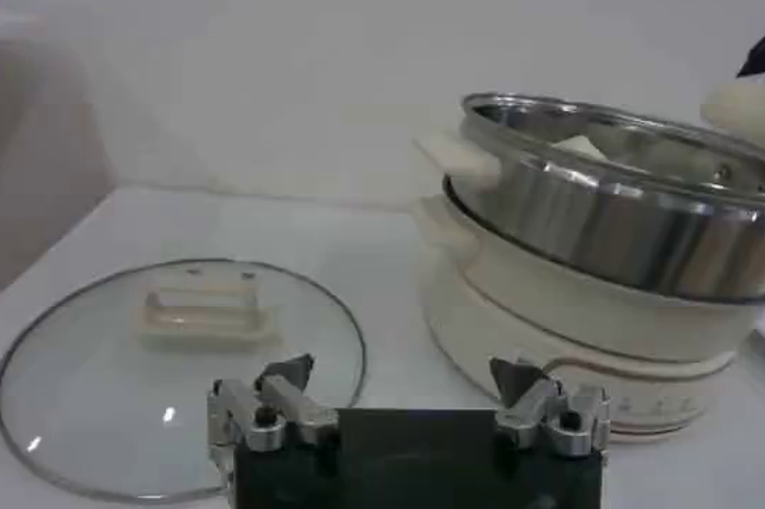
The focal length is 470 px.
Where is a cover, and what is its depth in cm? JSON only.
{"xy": [90, 398], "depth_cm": 34.4}
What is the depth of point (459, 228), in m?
0.382
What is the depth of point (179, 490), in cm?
29.8
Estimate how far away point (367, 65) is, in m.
0.615
